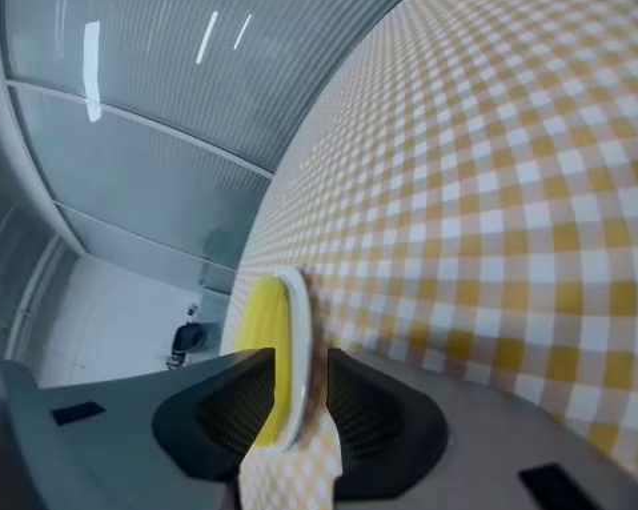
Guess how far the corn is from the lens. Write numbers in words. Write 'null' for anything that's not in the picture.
seventeen centimetres
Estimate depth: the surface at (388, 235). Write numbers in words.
thirteen centimetres
